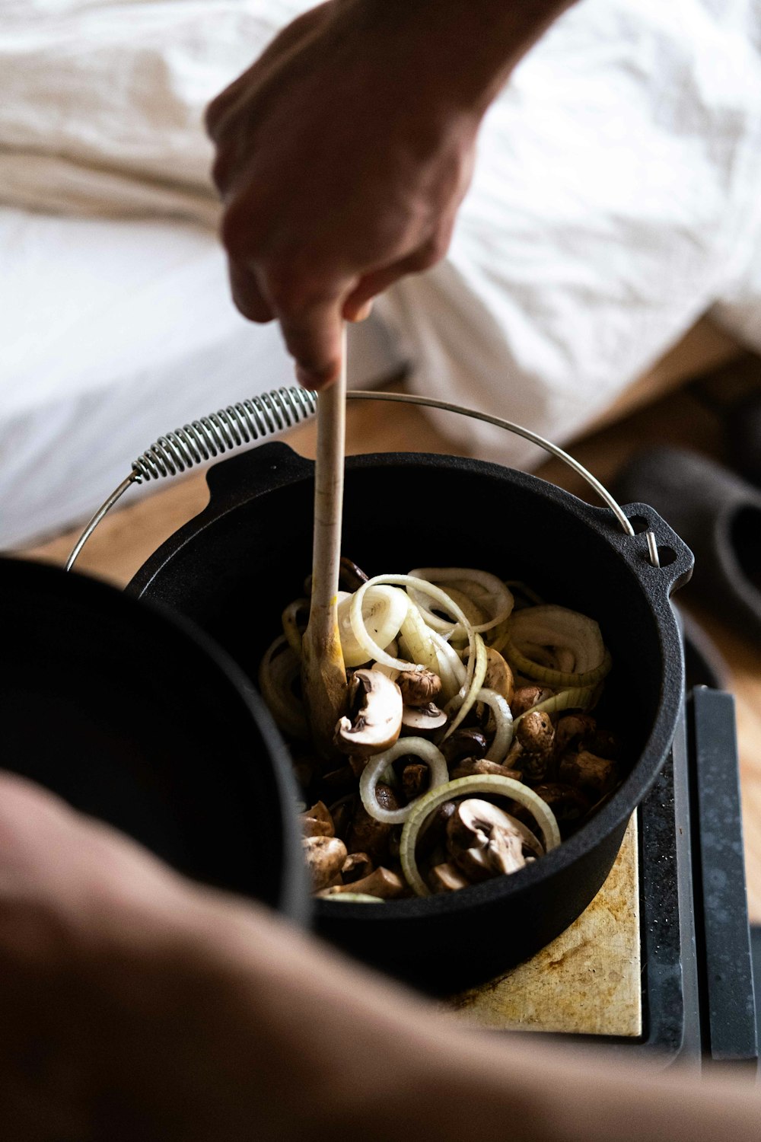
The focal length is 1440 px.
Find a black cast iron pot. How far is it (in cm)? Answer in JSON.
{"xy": [447, 531], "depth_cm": 75.9}
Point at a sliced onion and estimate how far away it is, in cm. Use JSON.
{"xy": [461, 792], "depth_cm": 66.6}
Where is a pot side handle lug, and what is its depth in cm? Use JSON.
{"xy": [253, 474], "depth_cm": 71.8}
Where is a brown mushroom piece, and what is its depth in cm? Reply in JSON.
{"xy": [370, 715], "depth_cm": 67.4}
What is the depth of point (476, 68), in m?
0.55
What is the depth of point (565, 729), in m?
0.70
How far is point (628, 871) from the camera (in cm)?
69.9
